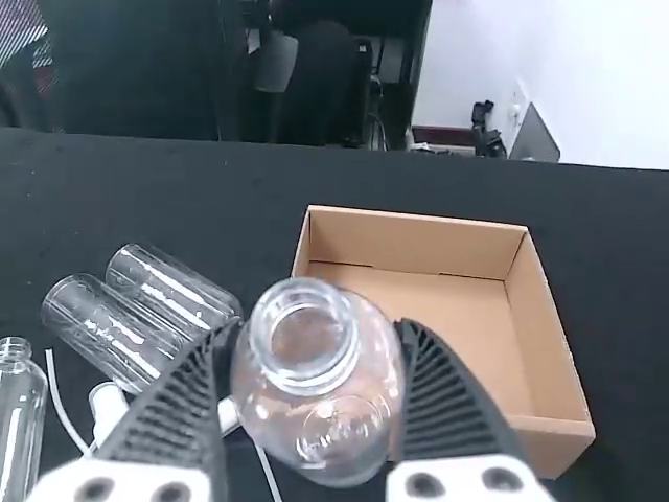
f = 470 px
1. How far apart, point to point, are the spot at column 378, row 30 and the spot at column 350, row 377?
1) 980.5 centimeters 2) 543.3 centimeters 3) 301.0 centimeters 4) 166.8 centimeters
4) 166.8 centimeters
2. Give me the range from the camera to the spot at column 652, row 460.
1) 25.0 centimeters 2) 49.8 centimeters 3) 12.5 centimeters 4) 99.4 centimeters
1) 25.0 centimeters
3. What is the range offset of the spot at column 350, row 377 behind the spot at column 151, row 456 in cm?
2.5 centimeters.
